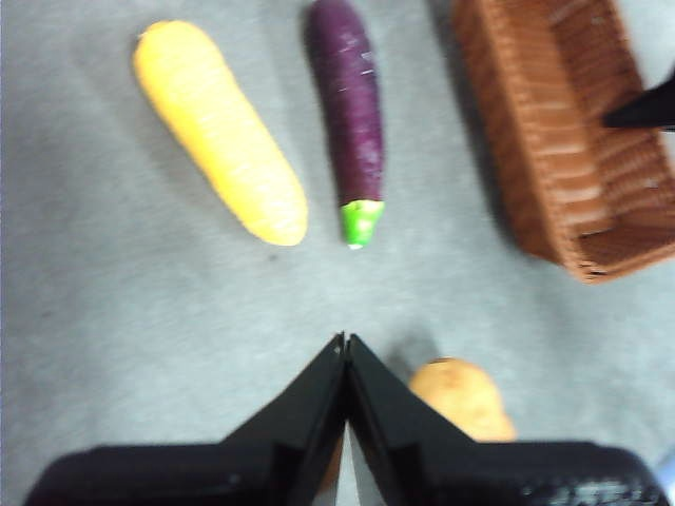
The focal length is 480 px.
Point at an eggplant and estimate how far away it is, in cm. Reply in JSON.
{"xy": [341, 53], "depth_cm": 30.7}
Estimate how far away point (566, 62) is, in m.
0.451
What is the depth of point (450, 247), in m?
0.361
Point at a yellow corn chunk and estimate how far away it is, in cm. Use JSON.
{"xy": [188, 83], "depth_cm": 24.9}
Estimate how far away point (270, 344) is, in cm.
27.5
